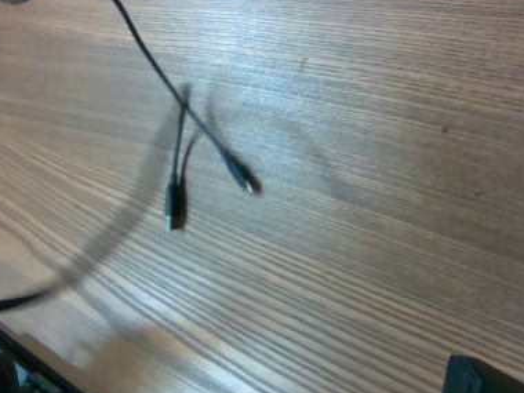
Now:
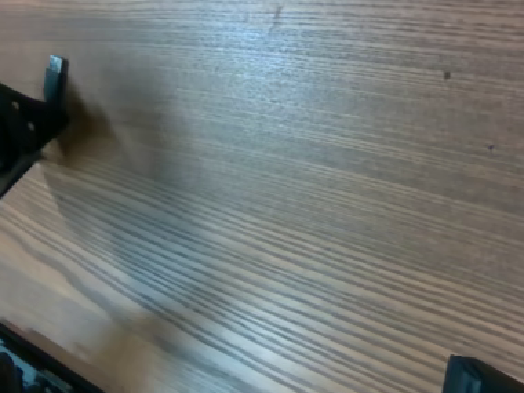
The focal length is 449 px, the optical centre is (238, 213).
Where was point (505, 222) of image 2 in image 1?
[486, 260]
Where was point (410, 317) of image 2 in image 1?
[397, 341]
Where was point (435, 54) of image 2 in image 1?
[435, 112]
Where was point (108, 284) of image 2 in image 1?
[112, 293]
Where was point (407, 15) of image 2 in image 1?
[414, 77]
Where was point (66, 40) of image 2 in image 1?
[105, 64]
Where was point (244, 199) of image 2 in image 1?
[255, 222]
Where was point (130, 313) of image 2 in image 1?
[130, 322]
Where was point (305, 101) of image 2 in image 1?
[320, 140]
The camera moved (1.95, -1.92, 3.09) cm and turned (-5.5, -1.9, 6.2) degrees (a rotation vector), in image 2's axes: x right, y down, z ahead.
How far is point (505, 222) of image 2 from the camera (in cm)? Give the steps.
In image 1: (486, 260)
Lens distortion: small
Corrected for the turn = (486, 260) rotated by (5.5, 1.9, -6.2) degrees = (506, 189)
Parallax in y = 189 - 222 = -33 px
Pixels from centre = 189 - 213 = -24 px
Depth = (focal length * move down - pixels from centre * move ahead) / parallax = (449 * (-1.92) - (-24) * 3.09) / (-33) = (-862.08 - (-74.16)) / (-33) = -787.92 / (-33) = 23.9 cm
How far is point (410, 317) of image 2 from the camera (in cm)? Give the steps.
In image 1: (397, 341)
Lens distortion: small
Corrected for the turn = (397, 341) rotated by (5.5, 1.9, -6.2) degrees = (421, 278)
Parallax in y = 278 - 317 = -39 px
Pixels from centre = 278 - 213 = 65 px
Depth = (focal length * move down - pixels from centre * move ahead) / parallax = (449 * (-1.92) - 65 * 3.09) / (-39) = (-862.08 - 200.85) / (-39) = -1062.93 / (-39) = 27.3 cm
